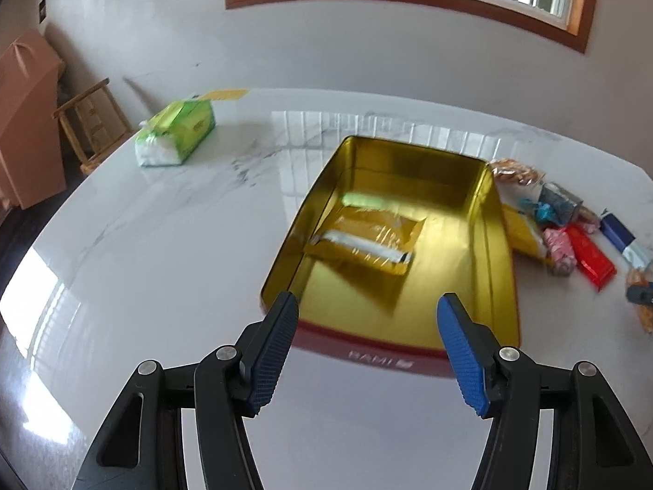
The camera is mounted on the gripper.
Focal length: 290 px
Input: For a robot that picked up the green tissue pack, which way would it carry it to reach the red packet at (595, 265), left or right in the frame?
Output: right
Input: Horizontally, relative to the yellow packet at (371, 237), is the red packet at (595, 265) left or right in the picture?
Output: right
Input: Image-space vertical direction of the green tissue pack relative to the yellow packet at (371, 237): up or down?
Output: up
